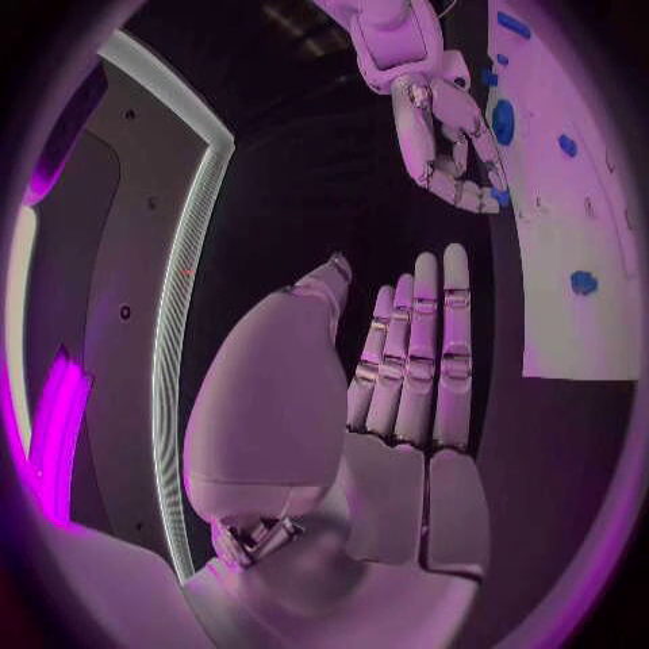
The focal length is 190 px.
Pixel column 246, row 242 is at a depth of 35.8 in.
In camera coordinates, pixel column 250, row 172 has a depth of 41.0 in.
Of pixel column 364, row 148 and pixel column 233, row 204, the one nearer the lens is pixel column 364, row 148.
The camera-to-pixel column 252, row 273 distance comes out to 33.4 in.
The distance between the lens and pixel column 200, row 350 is 36.5 in.
